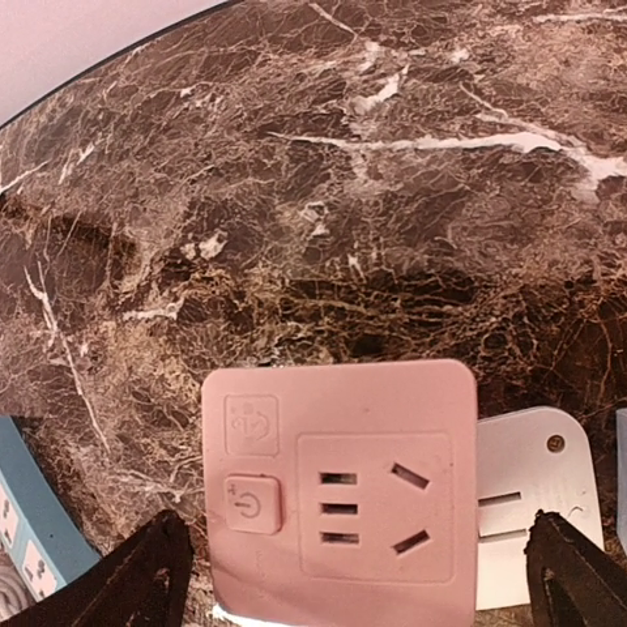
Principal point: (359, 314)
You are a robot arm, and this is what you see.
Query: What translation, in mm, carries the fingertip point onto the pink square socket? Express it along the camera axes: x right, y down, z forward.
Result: (-4, -14, -10)
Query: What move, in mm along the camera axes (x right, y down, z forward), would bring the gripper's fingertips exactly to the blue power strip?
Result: (-173, 82, 91)
